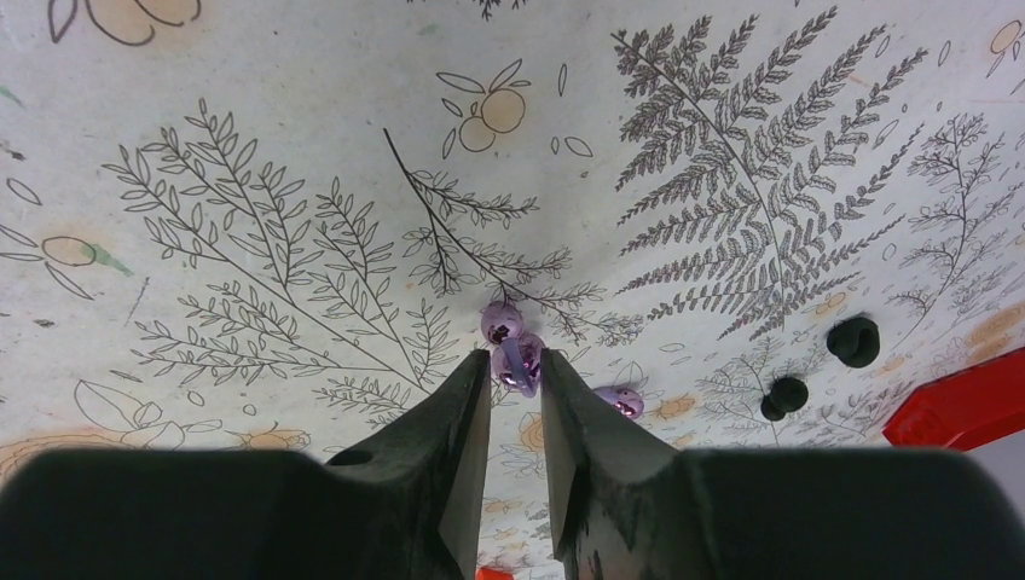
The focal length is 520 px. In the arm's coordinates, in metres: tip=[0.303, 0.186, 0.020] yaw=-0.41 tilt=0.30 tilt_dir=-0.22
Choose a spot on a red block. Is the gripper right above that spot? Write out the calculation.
Red block: pixel (962, 411)
Where the gripper would land: (501, 325)
Gap right in the picture ≈ 0.289 m
Gap up in the picture ≈ -0.166 m
Picture right, in the arm's axes = (cos(yaw), sin(yaw)) = (cos(-0.41), sin(-0.41)) = (0.917, -0.399)
Picture up, in the arm's axes = (-sin(yaw), cos(yaw)) = (0.399, 0.917)
Move = gap right × picture right + gap up × picture up = 0.289 × (0.917, -0.399) + (-0.166) × (0.399, 0.917) = (0.199, -0.268) m
Target = tip + move = (0.303, 0.186) + (0.199, -0.268) = (0.502, -0.082) m
Length of the move = √(0.199² + (-0.268)²) = 0.334 m
Lined up (within 0.02 m)? 0.334 ≥ 0.02, so no
